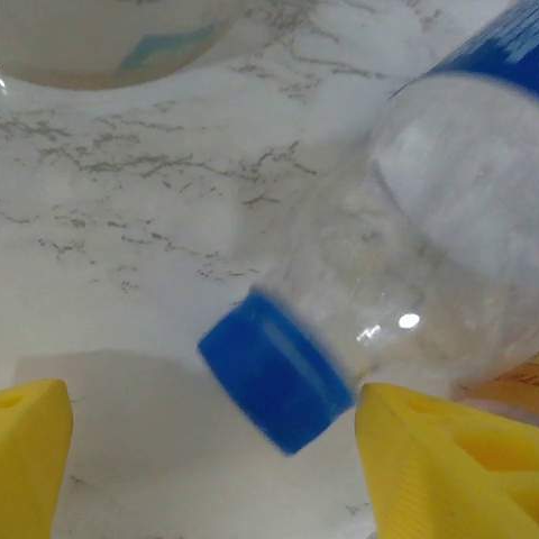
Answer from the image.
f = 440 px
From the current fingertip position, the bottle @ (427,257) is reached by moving 3.8 cm to the right, 3.6 cm up and 0.1 cm forward.
